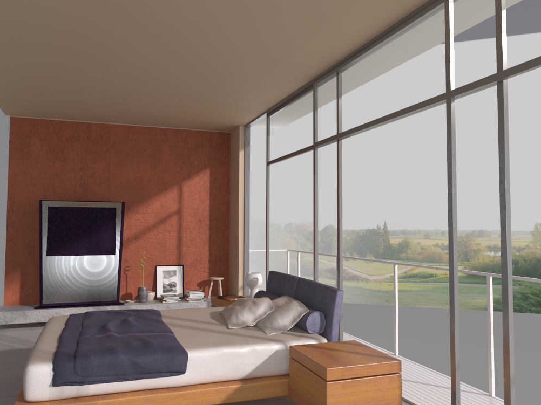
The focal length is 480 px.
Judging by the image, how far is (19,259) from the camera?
7.28 metres

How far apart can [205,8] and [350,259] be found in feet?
70.1

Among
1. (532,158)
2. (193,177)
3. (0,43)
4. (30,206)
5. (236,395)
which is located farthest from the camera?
(532,158)

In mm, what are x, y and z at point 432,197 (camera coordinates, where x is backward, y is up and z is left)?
(-22976, 259, -7753)

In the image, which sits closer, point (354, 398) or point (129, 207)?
point (354, 398)

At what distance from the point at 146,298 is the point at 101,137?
2.70 m

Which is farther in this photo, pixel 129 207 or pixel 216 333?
pixel 129 207

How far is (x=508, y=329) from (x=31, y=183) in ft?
22.6

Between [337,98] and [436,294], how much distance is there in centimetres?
1983

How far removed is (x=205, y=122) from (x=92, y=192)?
2.13m

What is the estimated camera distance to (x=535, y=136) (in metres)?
21.6

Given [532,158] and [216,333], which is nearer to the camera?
[216,333]

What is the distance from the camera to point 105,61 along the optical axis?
492 centimetres

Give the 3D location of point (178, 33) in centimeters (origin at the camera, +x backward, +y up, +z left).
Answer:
(-419, 149, 81)

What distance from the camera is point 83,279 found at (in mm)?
7145

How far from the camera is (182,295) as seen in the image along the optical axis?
7.99m

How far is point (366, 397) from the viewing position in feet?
10.3

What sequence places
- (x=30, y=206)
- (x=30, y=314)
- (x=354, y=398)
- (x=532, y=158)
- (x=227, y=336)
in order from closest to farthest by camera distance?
(x=354, y=398) < (x=227, y=336) < (x=30, y=314) < (x=30, y=206) < (x=532, y=158)

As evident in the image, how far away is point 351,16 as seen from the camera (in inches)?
151

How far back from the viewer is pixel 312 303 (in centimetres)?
435

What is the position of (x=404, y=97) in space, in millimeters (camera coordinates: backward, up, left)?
(-23651, 5174, -6600)

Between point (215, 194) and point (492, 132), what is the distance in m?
18.1

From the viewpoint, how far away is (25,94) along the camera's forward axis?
20.2 feet
